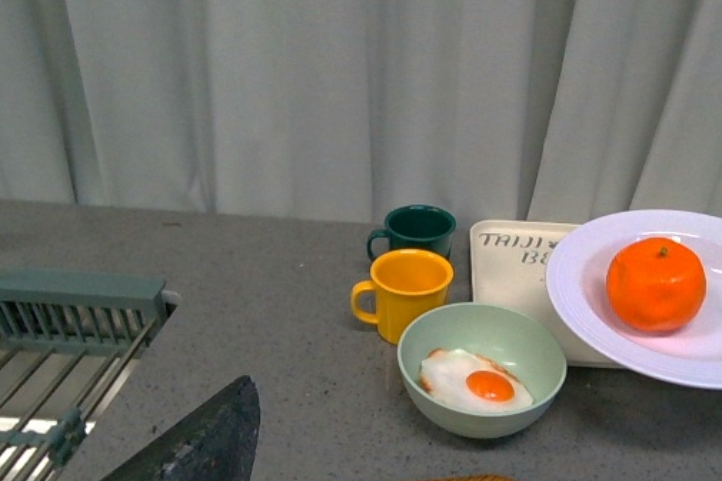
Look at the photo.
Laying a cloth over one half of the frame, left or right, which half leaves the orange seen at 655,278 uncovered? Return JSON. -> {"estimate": "left"}
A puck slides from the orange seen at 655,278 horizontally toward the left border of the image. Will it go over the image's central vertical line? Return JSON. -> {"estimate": "yes"}
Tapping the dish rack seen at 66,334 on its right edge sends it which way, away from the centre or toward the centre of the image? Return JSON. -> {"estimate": "away from the centre"}
